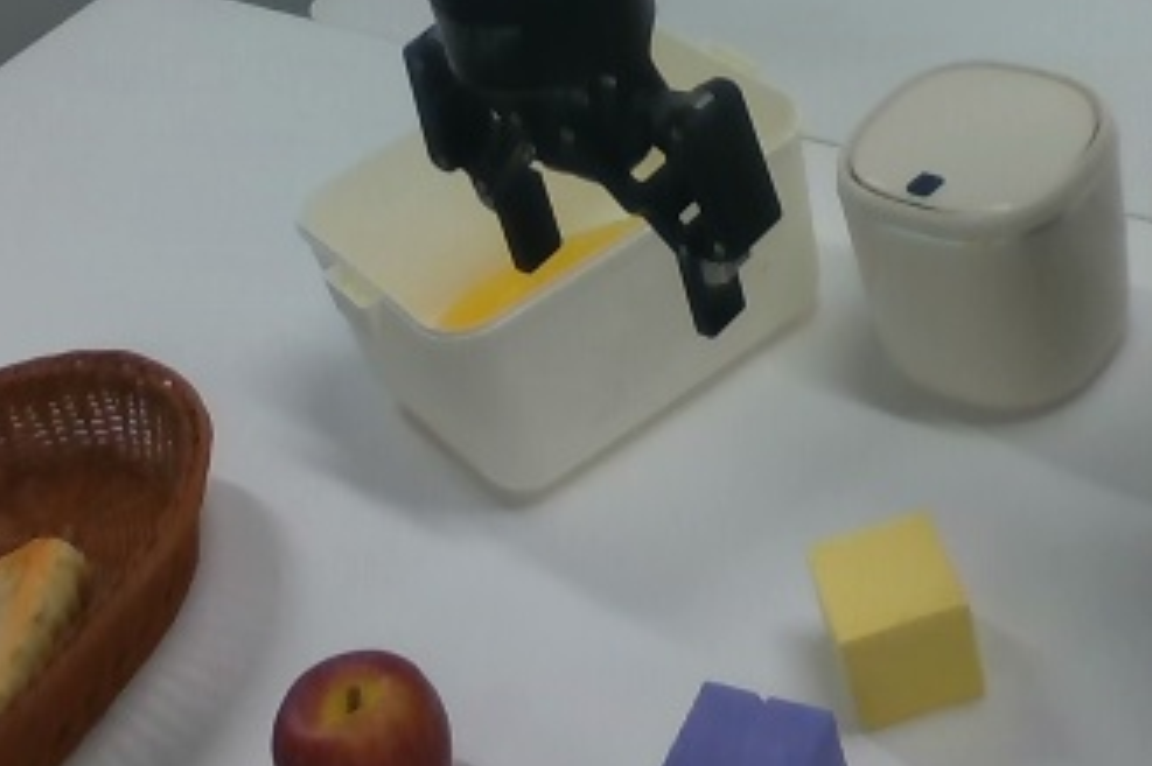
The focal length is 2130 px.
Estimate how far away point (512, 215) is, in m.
0.806
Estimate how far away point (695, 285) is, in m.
0.748
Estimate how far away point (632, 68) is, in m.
0.714
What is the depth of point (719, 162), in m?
0.708
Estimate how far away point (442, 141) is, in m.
0.799
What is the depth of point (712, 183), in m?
0.706
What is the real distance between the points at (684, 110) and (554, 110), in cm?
5.9
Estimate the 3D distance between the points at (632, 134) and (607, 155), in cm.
1.4
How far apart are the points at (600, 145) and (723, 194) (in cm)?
4.9
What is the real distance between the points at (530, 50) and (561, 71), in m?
0.013
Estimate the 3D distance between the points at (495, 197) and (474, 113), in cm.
3.4
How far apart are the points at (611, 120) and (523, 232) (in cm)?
10.6
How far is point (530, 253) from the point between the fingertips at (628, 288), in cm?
4.5
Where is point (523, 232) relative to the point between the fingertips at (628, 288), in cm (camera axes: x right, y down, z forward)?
-4.0, -2.0, 1.5
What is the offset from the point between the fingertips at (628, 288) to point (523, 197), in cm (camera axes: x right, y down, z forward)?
-4.0, -3.4, 1.0
